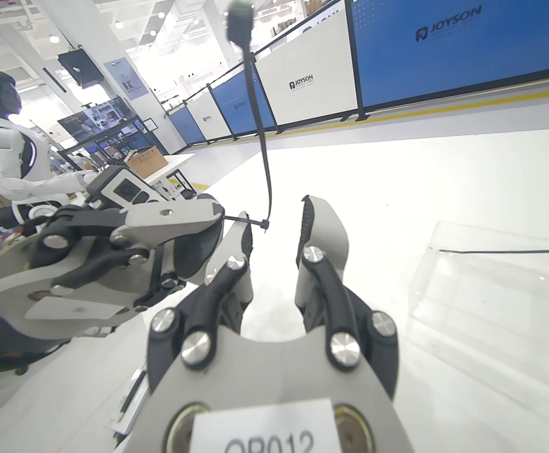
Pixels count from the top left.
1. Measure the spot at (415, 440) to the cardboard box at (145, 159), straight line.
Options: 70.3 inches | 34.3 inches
70.3 inches
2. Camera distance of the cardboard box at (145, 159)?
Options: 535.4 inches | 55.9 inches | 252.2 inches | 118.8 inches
55.9 inches
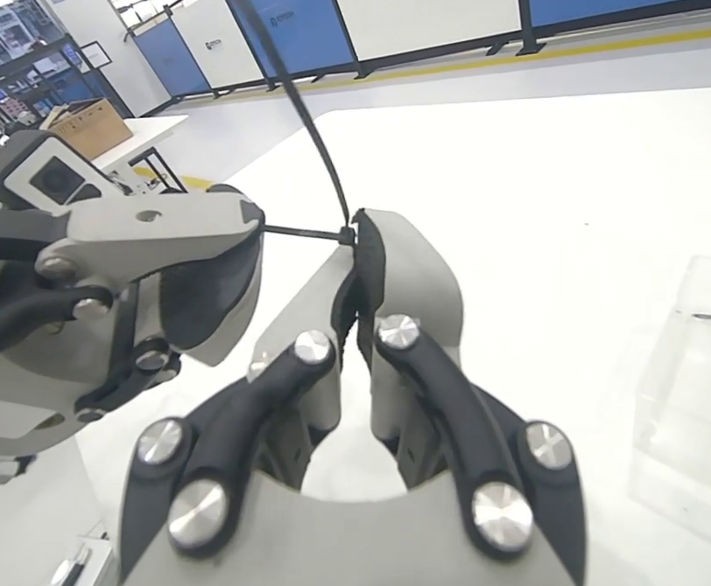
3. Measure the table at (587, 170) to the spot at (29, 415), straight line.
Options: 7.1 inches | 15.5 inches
15.5 inches
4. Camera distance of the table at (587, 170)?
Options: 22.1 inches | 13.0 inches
13.0 inches
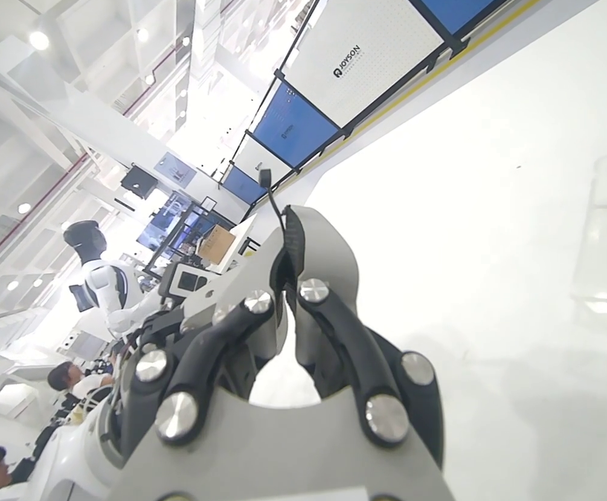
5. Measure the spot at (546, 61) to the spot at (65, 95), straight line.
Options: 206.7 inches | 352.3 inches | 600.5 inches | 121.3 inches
206.7 inches
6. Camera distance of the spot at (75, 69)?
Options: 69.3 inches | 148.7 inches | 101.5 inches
148.7 inches
